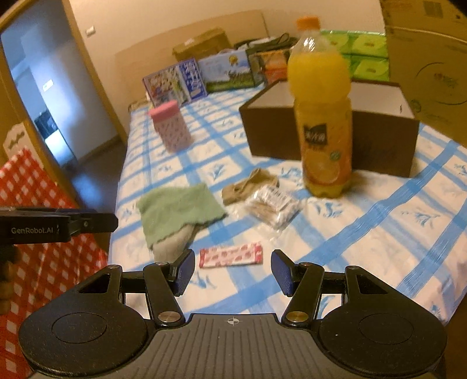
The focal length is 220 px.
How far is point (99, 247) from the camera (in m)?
0.788
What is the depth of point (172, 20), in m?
1.278
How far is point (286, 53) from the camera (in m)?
0.731
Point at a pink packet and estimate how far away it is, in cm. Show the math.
Location: (231, 255)
Opposite edges: (229, 246), (231, 266)
Apparent size = √((231 - 229)² + (266 - 246)²) = 20 px
Actual size ≈ 2.8 cm
Depth = focal length · actual size / apparent size = 220 · 2.8 / 20 = 30.8 cm
